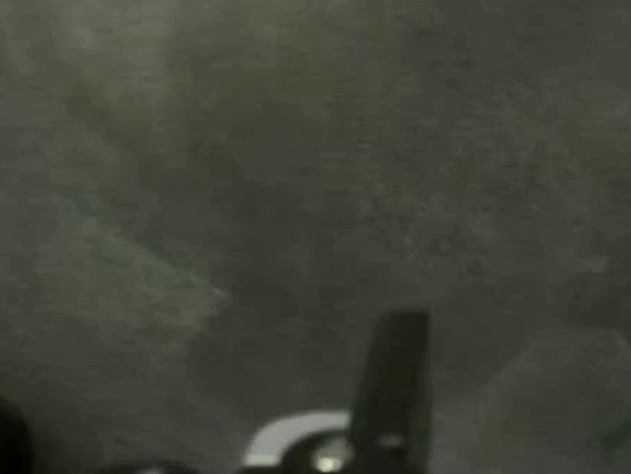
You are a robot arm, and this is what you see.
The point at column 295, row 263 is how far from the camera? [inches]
about 14.5 inches
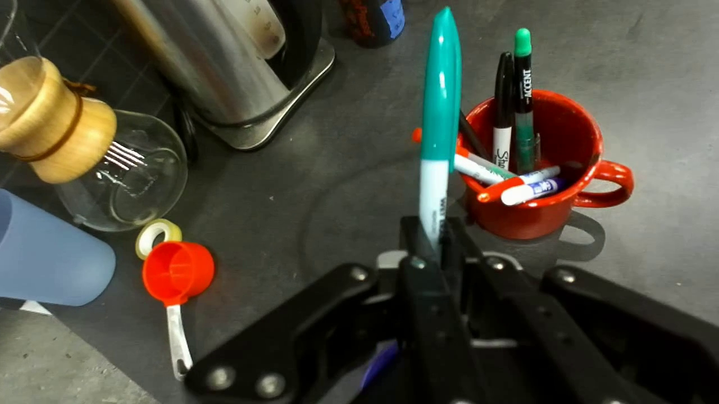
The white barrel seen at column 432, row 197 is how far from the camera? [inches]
about 6.1 inches
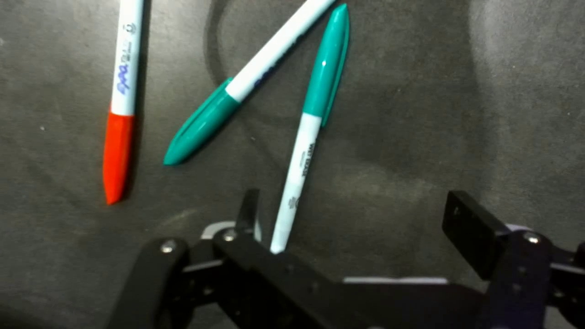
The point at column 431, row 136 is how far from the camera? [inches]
about 7.1 inches
